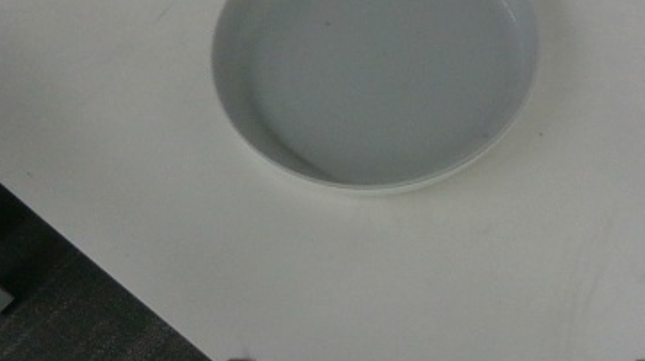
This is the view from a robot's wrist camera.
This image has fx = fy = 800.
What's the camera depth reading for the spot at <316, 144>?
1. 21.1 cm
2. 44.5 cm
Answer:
2
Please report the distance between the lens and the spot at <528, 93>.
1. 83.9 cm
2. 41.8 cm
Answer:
2
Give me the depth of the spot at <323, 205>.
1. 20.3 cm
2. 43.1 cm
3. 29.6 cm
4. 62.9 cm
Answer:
2
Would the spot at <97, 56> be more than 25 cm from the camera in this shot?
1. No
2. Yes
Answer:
2
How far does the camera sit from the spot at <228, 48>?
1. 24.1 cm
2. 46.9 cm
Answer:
2
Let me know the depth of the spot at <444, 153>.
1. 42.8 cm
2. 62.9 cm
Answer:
1
